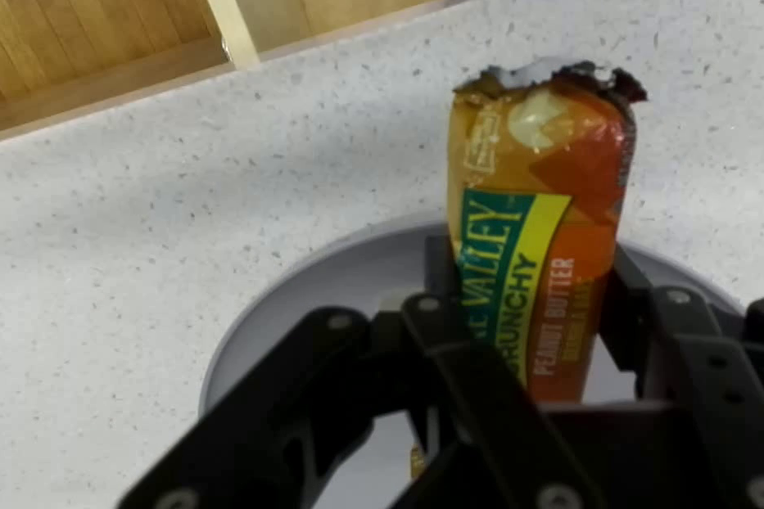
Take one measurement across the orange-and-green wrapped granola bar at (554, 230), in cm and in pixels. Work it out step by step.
Real span ≈ 4.0 cm
Edges: (446, 208), (615, 243)
Apparent span = sqrt((615 - 446)^2 + (243 - 208)^2) = 173 px
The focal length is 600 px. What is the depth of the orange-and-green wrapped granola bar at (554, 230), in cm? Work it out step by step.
Depth = focal length * real span / apparent span = 600 * 4.0 / 173 = 13.9 cm
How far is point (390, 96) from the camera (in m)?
0.211
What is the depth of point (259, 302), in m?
0.237
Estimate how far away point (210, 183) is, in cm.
23.5
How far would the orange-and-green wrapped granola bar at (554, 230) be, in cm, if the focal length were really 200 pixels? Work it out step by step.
Depth = focal length * real span / apparent span = 200 * 4.0 / 173 = 4.6 cm
